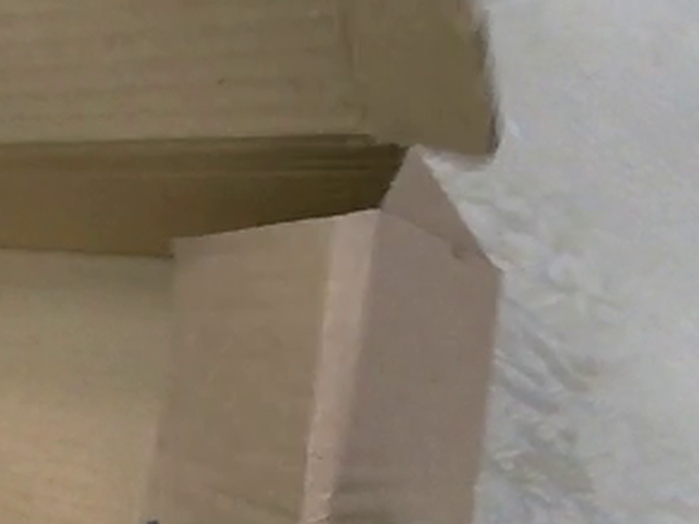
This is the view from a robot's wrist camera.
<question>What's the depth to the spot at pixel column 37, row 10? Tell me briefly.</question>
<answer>Close to 14.1 cm.</answer>
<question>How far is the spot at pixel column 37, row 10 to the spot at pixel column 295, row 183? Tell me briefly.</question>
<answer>Looks like 4.3 cm.</answer>
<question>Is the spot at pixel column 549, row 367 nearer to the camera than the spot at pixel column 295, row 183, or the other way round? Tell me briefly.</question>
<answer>Going with the spot at pixel column 295, row 183.</answer>
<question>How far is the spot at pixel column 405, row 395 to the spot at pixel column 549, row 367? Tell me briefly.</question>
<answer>The distance is about 13.8 cm.</answer>
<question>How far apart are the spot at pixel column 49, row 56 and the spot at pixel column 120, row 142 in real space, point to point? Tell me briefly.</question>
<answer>Around 1.5 cm, point to point.</answer>
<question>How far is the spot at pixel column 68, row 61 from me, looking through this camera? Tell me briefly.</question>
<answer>About 14.3 cm from the camera.</answer>
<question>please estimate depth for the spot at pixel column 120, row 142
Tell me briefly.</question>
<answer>Somewhere near 14.8 cm.</answer>
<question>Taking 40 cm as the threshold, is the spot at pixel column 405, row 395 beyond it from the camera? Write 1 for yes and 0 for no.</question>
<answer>0</answer>
